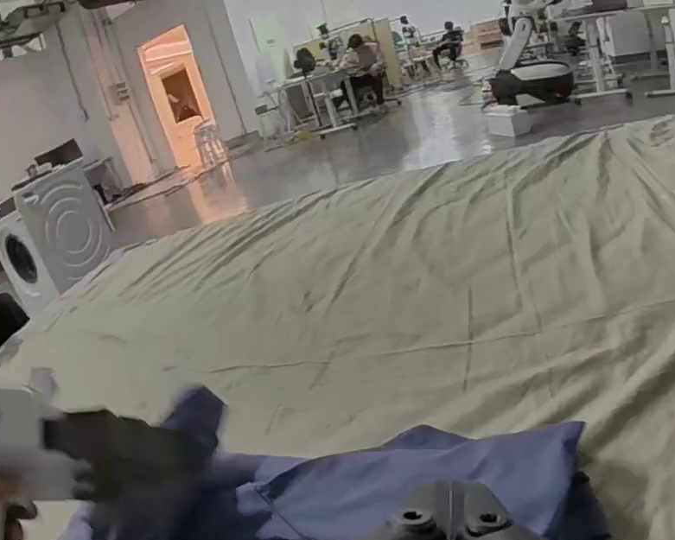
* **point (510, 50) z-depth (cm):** 370.1
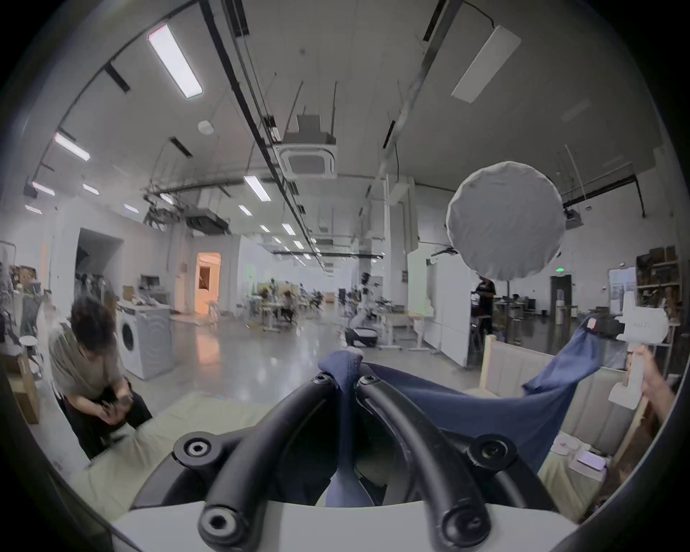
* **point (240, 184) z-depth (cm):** 435.5
